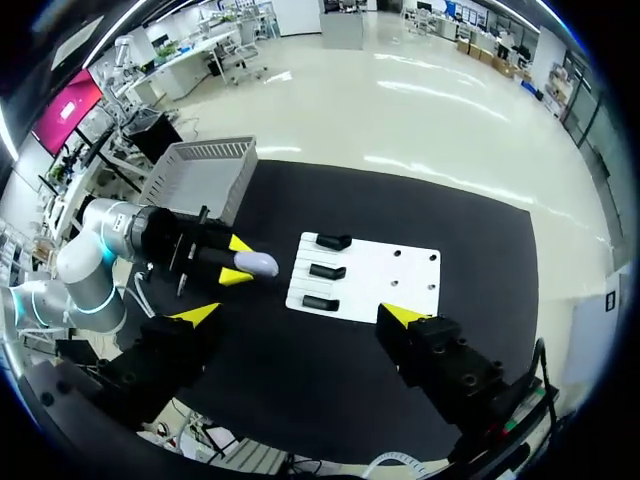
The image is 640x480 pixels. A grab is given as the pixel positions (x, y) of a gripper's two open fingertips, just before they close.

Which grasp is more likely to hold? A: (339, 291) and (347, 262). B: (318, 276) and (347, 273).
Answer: A

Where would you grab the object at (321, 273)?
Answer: [[326, 284], [330, 263]]

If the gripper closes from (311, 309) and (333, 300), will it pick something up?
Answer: No

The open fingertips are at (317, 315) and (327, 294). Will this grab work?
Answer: Yes

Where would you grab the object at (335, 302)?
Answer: [[319, 315], [323, 293]]

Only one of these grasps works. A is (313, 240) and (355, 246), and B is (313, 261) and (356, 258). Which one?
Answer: A

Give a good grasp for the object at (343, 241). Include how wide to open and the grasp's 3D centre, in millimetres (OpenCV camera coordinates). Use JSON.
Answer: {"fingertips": [[333, 256], [334, 235]], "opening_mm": 45, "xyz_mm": [51, 24, 411]}

